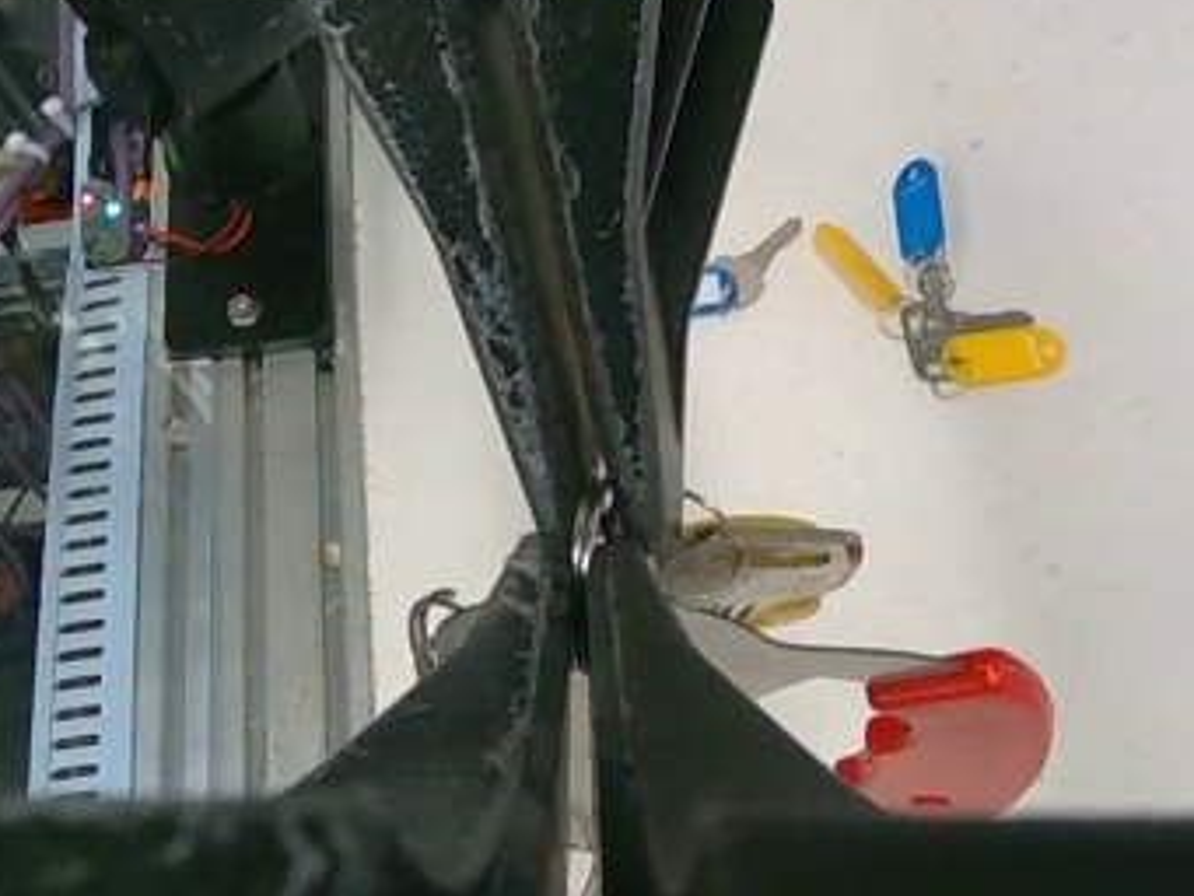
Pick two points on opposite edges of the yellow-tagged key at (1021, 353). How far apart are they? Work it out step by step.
Physical size ≈ 4.7 cm
Opposite edges: (947, 363), (1065, 348)
Size in pixels = √((1065 − 947)² + (363 − 348)²) = 119 px
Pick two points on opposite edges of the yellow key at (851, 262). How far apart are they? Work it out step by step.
Physical size ≈ 4.8 cm
Opposite edges: (819, 227), (894, 310)
Size in pixels = √((894 − 819)² + (310 − 227)²) = 112 px
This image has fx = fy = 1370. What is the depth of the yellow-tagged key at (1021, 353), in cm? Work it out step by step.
Distance = focal length × physical size / size in pixels = 1370 × 4.7 / 119 = 54.1 cm
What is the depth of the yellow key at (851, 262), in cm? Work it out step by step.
Distance = focal length × physical size / size in pixels = 1370 × 4.8 / 112 = 58.7 cm
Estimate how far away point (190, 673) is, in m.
0.50
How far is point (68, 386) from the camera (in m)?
0.56
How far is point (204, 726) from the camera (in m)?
0.49
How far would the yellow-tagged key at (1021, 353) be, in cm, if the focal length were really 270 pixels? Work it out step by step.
Distance = focal length × physical size / size in pixels = 270 × 4.7 / 119 = 10.7 cm
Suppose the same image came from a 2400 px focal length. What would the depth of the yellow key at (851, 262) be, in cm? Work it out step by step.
Distance = focal length × physical size / size in pixels = 2400 × 4.8 / 112 = 102.9 cm
